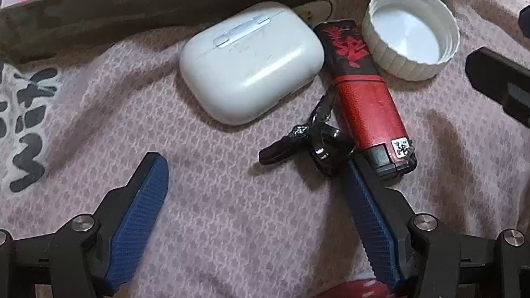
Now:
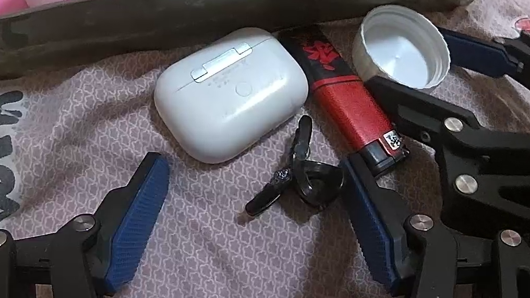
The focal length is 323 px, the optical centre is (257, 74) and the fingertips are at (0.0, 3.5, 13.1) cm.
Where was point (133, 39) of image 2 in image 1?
[160, 16]
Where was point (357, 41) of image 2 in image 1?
[365, 19]
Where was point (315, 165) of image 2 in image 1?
[332, 130]
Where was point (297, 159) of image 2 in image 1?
[316, 120]
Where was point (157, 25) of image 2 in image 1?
[181, 2]
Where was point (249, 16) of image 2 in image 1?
out of view
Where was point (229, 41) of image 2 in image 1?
[249, 13]
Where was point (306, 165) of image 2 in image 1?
[324, 128]
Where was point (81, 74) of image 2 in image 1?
[111, 49]
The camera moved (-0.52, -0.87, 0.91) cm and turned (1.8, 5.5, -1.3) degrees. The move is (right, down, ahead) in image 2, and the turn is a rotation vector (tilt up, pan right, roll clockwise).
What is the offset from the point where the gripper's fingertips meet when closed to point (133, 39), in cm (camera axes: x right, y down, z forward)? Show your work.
Same point in image 1: (160, 16)
Lens distortion: too large to triangulate
Estimated depth ≈ 12.4 cm
Right of the camera ≈ -5.0 cm
Down from the camera ≈ -1.4 cm
Offset = (right, down, depth) − fingertips = (-5.0, -1.4, 12.4) − (0.0, 3.5, 13.1) = (-5.0, -4.9, -0.7) cm
Between the fingers? no
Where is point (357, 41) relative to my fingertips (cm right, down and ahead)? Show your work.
Same point in image 1: (365, 19)
Lens distortion: too large to triangulate
Estimated depth ≈ 14.5 cm
Right of the camera = (x − centre x) × depth ÷ focal length = (357 − 257) × 14.5 ÷ 323 = 4.5 cm
Down from the camera = (y − centre y) × depth ÷ focal length = (41 − 74) × 14.5 ÷ 323 = -1.5 cm
Offset = (right, down, depth) − fingertips = (4.5, -1.5, 14.5) − (0.0, 3.5, 13.1) = (4.5, -5.0, 1.4) cm
Between the fingers? no
